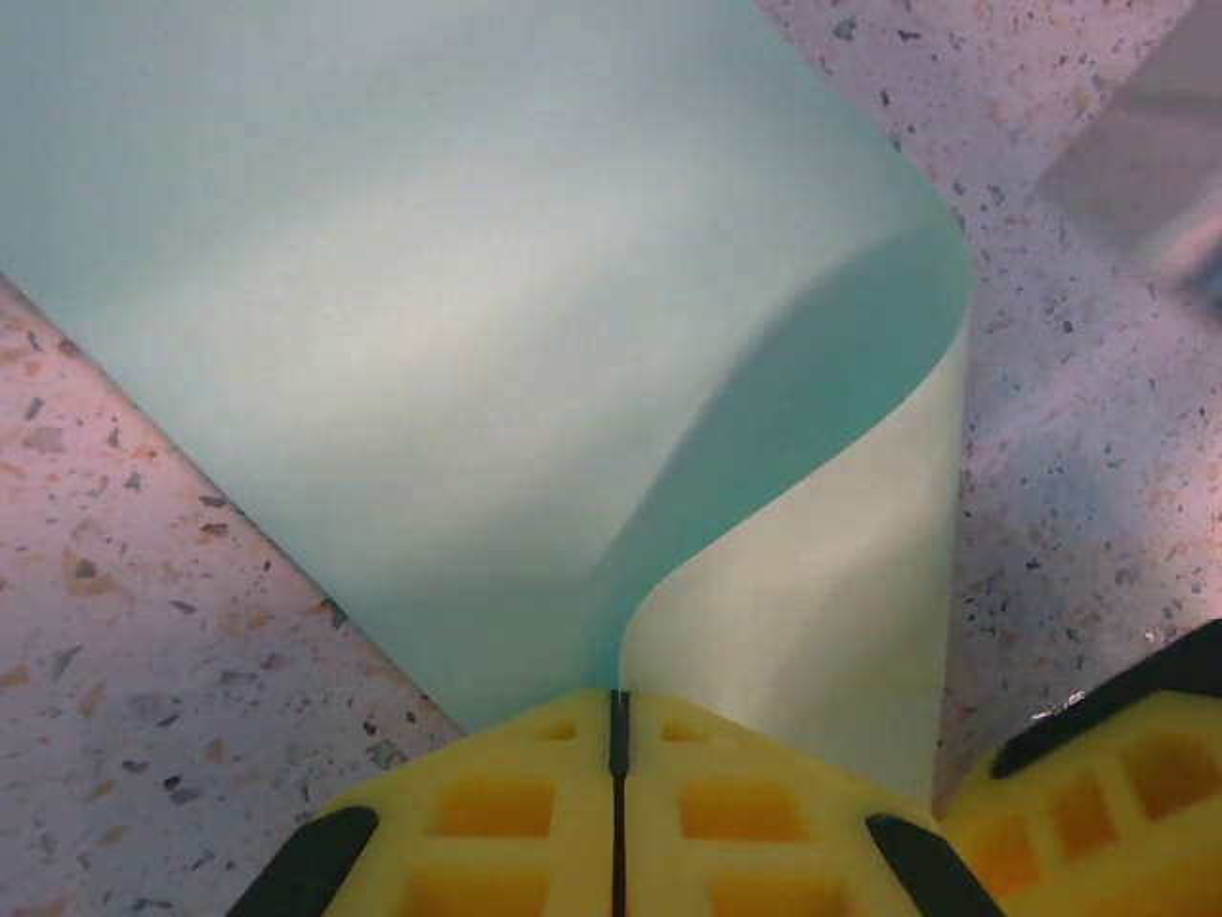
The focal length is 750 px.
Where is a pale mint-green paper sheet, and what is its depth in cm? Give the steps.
Position in the image: (503, 295)
Edges: (77, 341), (959, 406)
Size in pixels = √((959 − 77)² + (406 − 341)²) = 884 px
Real size ≈ 11.8 cm
Depth = focal length × real size ÷ size in pixels = 750 × 11.8 ÷ 884 = 10.0 cm
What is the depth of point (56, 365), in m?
0.078
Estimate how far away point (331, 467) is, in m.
0.087
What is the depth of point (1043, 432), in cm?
12.3
